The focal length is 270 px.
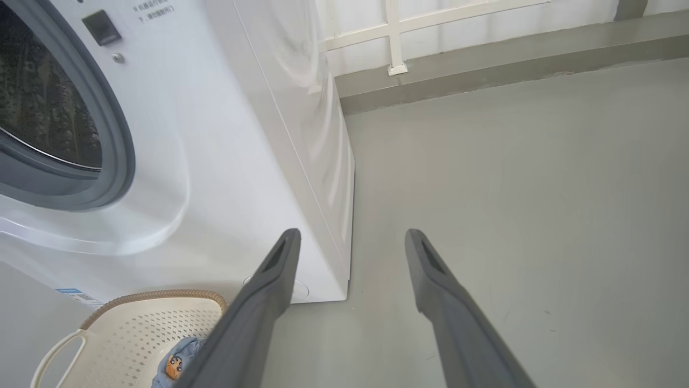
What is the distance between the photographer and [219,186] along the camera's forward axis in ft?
0.897

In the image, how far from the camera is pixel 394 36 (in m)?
0.849

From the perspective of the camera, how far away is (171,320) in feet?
1.484

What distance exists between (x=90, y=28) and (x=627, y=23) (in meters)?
1.364

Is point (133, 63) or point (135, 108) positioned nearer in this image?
point (133, 63)

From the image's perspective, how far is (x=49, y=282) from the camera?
0.467 meters

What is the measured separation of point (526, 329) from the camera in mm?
362

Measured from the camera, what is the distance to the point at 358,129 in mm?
865

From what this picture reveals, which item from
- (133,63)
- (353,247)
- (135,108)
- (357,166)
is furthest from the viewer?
(357,166)

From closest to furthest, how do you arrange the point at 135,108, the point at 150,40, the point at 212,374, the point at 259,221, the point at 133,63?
the point at 212,374, the point at 150,40, the point at 133,63, the point at 135,108, the point at 259,221

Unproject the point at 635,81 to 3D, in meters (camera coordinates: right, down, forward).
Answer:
(0.813, -0.311, 0.690)

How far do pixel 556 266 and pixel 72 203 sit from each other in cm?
70.7

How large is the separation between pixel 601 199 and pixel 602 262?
14.2cm

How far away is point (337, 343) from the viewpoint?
414 millimetres

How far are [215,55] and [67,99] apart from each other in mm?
562

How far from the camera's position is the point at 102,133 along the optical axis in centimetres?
25.2

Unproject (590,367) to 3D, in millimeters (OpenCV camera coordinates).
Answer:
(309, 217, 312)

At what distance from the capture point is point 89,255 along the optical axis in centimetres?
38.7

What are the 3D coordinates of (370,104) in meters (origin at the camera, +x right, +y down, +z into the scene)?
(0.091, -0.300, 0.899)

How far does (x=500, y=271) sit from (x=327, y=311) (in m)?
0.295

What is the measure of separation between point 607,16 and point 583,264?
3.311ft

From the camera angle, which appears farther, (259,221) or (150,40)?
(259,221)

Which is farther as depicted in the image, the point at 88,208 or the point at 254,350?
the point at 88,208
